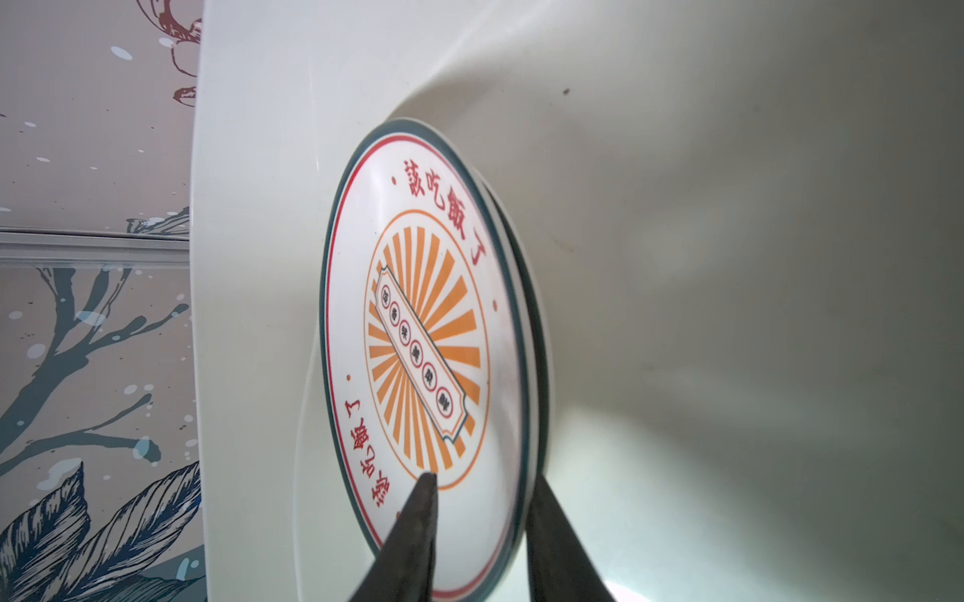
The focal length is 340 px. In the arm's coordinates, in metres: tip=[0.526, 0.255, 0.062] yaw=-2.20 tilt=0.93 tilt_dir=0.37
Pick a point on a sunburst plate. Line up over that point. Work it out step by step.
Sunburst plate: pixel (416, 338)
Where the gripper would land: (509, 476)
Gap right in the image ≈ -0.062 m
Gap up in the image ≈ 0.033 m
Image right, in the arm's axes = (cos(yaw), sin(yaw)) = (cos(-2.20), sin(-2.20)) = (-0.589, -0.808)
Image up, in the arm's axes = (-sin(yaw), cos(yaw)) = (0.808, -0.589)
Move = gap right · image right + gap up · image up = -0.062 · (-0.589, -0.808) + 0.033 · (0.808, -0.589) = (0.063, 0.031) m
New position = tip + move = (0.526, 0.255) + (0.063, 0.031) = (0.589, 0.286) m
Length of the move = √(0.063² + 0.031²) = 0.070 m
Lined up already (within 0.02 m)? 0.070 ≥ 0.02, so no
